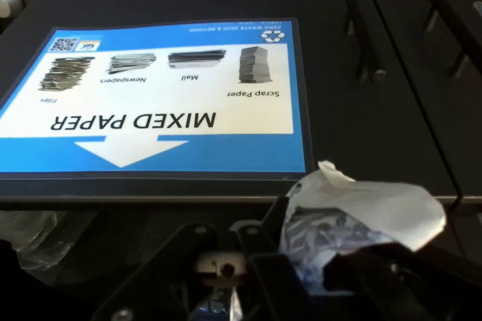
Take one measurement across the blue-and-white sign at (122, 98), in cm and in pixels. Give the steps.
True size: about 27.2 cm
Opposite edges: (6, 100), (298, 96)
Apparent size = sqrt((298 - 6)^2 + (100 - 96)^2) = 292 px
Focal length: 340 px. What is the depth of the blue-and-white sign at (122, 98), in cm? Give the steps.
Depth = focal length * true size / apparent size = 340 * 27.2 / 292 = 31.7 cm
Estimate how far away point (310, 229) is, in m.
0.13
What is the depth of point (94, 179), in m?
0.26
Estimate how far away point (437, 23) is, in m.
0.34
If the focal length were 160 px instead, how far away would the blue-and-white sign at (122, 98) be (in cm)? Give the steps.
Depth = focal length * true size / apparent size = 160 * 27.2 / 292 = 14.9 cm
